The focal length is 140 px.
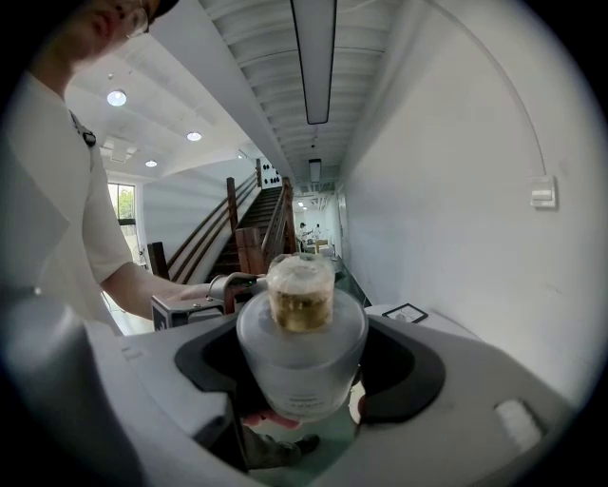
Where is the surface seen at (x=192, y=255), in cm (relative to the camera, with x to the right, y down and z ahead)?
(-184.5, 21.2, 200.8)

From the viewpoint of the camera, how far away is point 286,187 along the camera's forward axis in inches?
123.03

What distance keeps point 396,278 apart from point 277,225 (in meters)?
1.700

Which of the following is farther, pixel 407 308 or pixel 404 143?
pixel 404 143

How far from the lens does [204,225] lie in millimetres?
2404

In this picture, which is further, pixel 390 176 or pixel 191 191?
pixel 191 191

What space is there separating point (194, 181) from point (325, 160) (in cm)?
272.5

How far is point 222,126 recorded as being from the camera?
434.9 centimetres

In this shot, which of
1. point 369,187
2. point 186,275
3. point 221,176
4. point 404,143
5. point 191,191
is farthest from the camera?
point 221,176

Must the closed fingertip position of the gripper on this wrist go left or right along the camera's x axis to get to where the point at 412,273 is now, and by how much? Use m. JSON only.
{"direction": "right", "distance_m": 0.812}

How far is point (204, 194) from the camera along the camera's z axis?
248.7cm

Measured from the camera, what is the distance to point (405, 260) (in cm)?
101.6

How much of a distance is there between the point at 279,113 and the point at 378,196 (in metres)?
1.484

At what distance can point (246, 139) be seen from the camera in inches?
222.43

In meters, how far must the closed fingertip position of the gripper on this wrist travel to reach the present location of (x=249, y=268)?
1.135

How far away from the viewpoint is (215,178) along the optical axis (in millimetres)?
2854

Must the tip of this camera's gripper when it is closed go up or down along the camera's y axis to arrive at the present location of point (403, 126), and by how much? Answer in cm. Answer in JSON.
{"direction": "up", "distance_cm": 86.3}

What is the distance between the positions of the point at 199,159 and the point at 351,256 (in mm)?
7318

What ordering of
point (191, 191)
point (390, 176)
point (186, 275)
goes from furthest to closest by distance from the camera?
point (191, 191), point (186, 275), point (390, 176)

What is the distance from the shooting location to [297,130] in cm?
175.9

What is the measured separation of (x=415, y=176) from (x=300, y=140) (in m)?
1.926

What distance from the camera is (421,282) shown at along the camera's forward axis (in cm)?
80.2

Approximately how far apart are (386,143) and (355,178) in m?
1.142

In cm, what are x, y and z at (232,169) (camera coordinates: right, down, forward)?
(-210.5, -211.2, 366.7)

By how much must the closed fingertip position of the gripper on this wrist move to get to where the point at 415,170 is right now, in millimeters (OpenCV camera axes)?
(727, -519, 634)

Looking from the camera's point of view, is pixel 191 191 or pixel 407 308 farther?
pixel 191 191

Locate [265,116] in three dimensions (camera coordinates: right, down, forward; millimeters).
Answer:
(-453, -1455, 1318)
